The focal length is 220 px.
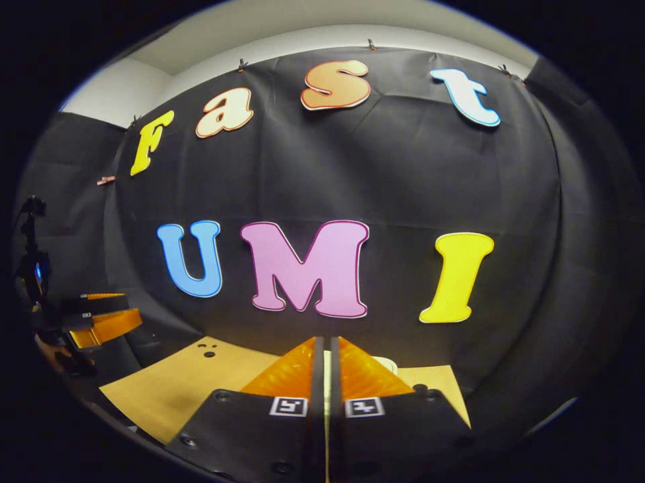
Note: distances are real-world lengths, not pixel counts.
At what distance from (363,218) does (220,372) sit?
0.782 m

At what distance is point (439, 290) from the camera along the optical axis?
48.0 centimetres

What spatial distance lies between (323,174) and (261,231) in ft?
0.773

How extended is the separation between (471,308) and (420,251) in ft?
0.832

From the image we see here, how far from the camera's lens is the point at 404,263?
19.43 inches

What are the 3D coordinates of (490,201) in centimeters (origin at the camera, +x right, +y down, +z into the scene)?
(41.1, -11.7, 41.1)

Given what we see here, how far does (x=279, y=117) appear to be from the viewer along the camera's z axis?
0.511 meters

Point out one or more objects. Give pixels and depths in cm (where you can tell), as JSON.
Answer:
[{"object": "bin", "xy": [387, 364]}, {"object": "counter", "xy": [187, 383], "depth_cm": 48.9}]

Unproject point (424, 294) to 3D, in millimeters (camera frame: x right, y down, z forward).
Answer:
(261, 151, 495)

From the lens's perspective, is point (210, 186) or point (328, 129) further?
point (210, 186)

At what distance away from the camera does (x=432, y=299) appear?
49.3 centimetres

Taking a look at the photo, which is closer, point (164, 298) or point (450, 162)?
point (450, 162)

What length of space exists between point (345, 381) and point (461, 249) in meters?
0.489

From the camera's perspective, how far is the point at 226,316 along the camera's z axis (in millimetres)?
709

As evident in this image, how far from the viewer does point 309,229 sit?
538 millimetres

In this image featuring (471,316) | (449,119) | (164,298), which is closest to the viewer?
(449,119)

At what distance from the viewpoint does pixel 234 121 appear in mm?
538

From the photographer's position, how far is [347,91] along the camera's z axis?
0.452 metres
